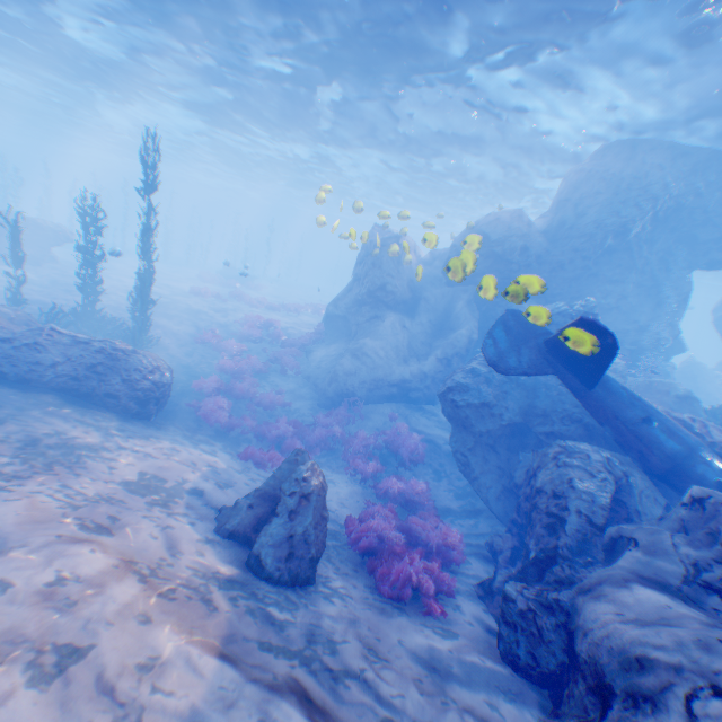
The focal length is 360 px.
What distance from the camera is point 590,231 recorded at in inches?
644

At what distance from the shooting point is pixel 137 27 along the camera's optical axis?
54.3ft

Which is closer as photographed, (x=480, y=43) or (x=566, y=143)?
(x=480, y=43)

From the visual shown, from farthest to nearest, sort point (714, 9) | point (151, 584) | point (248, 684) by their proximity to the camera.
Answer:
1. point (714, 9)
2. point (151, 584)
3. point (248, 684)

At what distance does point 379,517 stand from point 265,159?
37.8 metres

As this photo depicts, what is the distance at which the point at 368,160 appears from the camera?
2881 cm

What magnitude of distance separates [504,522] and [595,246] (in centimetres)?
1362

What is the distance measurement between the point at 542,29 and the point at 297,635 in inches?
655

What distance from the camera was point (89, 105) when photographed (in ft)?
101

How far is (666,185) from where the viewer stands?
1587cm

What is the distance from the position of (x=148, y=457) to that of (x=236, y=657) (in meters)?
5.81

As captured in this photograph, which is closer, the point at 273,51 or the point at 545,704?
the point at 545,704

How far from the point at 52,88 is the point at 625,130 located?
39791 mm

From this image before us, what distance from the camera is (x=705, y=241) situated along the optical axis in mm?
17531

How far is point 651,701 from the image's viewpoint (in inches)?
141

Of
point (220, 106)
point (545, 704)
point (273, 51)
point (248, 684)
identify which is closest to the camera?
point (248, 684)

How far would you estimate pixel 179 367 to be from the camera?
16.2m

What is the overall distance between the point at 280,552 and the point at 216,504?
7.59 feet

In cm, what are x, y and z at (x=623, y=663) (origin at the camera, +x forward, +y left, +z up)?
(395, -287, -331)

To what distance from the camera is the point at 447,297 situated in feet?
59.6

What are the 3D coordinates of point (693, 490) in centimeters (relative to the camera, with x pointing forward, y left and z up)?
(592, -545, -212)

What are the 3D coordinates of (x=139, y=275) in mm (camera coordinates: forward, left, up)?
(13938, 8558, 3288)

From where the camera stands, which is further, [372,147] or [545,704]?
[372,147]
